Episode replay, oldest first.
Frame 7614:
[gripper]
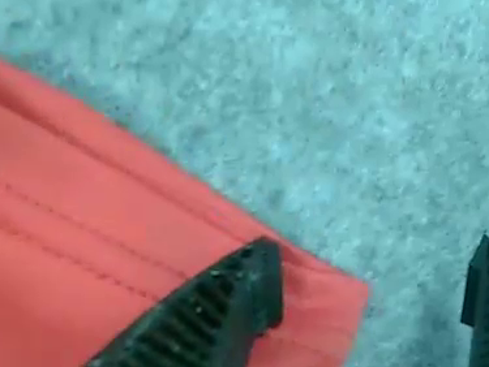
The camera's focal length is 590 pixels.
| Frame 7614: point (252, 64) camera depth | 4.8 inches. |
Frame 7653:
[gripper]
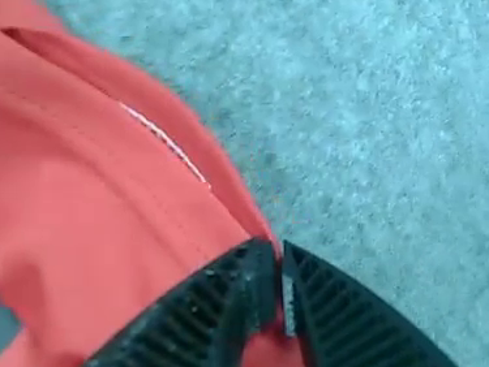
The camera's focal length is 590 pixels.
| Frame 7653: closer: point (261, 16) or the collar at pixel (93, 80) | The collar at pixel (93, 80). |
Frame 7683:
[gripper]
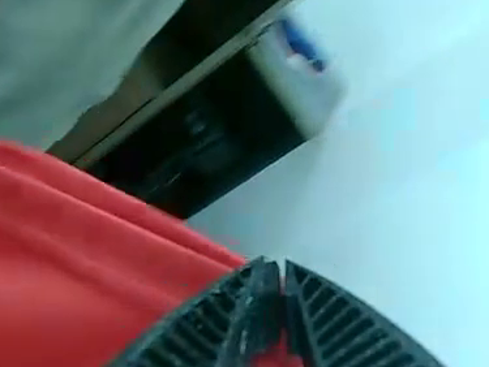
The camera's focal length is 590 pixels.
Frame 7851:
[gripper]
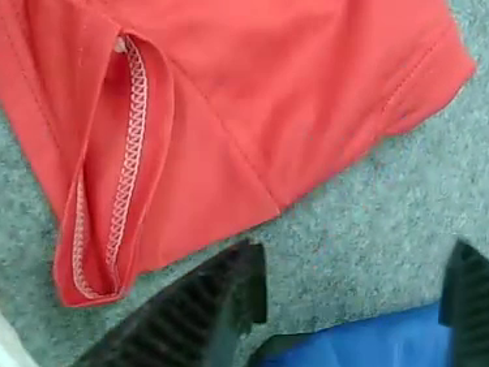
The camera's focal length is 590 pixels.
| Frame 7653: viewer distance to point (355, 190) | 8.0 inches. |
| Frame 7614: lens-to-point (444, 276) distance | 5.3 inches. |
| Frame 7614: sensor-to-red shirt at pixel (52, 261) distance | 4.4 inches. |
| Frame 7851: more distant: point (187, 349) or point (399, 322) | Point (399, 322). |
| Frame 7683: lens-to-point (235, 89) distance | 52.1 inches. |
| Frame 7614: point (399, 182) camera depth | 5.1 inches. |
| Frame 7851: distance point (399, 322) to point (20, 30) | 8.0 inches. |
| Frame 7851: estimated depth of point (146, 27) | 9.1 inches. |
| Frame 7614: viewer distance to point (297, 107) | 4.9 inches. |
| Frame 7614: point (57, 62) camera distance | 4.5 inches. |
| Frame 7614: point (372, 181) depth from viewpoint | 5.0 inches. |
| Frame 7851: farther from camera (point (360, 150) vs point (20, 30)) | Point (360, 150). |
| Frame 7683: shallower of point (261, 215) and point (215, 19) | Point (215, 19). |
